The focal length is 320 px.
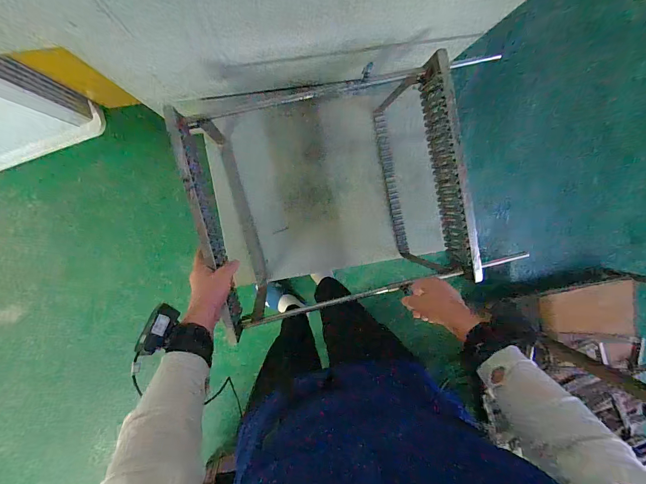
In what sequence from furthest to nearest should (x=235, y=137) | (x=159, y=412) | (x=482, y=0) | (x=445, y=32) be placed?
(x=235, y=137), (x=445, y=32), (x=482, y=0), (x=159, y=412)

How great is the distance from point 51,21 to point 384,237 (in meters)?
0.71

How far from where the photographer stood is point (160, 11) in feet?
1.37

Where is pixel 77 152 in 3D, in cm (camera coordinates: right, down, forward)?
(-89.9, -32.7, 115.9)

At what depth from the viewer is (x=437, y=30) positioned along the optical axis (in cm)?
61.6

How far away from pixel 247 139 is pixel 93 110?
71.7 cm

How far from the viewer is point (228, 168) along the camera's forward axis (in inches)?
30.20

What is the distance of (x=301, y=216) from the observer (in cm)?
82.3

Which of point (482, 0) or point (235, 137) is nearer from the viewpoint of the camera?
point (482, 0)

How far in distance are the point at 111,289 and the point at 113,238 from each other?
8.27 inches

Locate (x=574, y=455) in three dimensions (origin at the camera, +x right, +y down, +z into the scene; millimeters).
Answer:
(248, 210, 323)

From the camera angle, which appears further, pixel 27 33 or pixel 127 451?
pixel 27 33

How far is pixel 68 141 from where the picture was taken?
1069mm

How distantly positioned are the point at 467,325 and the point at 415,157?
51.5cm

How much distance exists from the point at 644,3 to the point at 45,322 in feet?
6.00

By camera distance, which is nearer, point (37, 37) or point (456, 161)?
point (37, 37)

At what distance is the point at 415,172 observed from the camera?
0.88 metres

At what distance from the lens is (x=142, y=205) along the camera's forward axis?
51.70 inches

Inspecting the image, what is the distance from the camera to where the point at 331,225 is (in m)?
0.83

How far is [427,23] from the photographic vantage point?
0.61 metres

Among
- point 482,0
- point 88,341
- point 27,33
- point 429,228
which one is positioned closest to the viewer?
point 27,33

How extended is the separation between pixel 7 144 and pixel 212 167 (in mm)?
769

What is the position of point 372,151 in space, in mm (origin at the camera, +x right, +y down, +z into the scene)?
(120, -221, 808)
